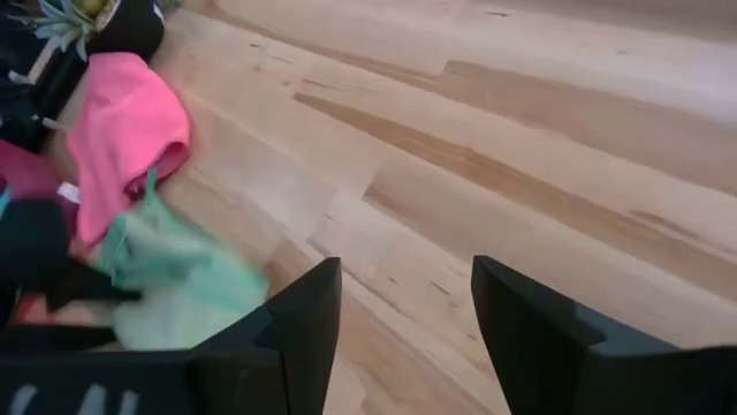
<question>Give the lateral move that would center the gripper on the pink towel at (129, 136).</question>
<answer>My estimate is 25.5 centimetres to the left.</answer>
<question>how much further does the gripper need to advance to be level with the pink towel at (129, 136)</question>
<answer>27.4 centimetres.</answer>
